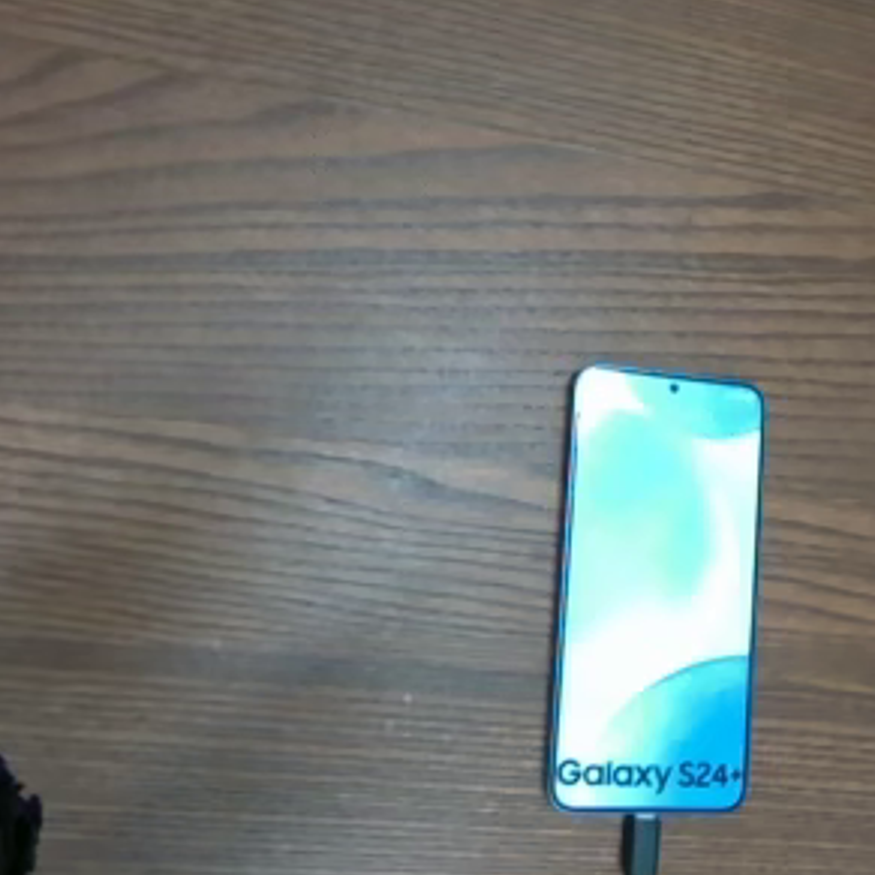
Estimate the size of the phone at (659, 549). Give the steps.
Real size ~ 15.7 cm
Opposite edges: (645, 811), (669, 373)
Apparent size = sqrt((669 - 645)**2 + (811 - 373)**2) = 439 px
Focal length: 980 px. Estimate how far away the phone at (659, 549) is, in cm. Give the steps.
Depth = focal length * real size / apparent size = 980 * 15.7 / 439 = 35.0 cm
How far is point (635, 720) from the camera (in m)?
0.346
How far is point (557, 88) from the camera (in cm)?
36.5
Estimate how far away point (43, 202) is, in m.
0.315
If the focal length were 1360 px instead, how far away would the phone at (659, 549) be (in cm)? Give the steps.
Depth = focal length * real size / apparent size = 1360 * 15.7 / 439 = 48.6 cm
